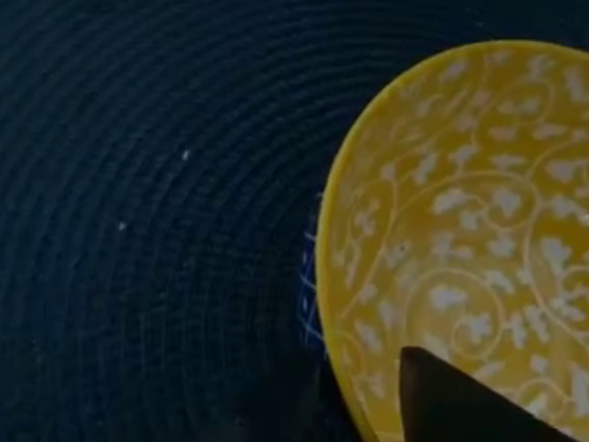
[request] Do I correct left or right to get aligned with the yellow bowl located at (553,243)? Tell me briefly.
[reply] Going by the photo, right.
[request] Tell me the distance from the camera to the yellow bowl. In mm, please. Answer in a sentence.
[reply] It's roughly 158 mm from the lens.
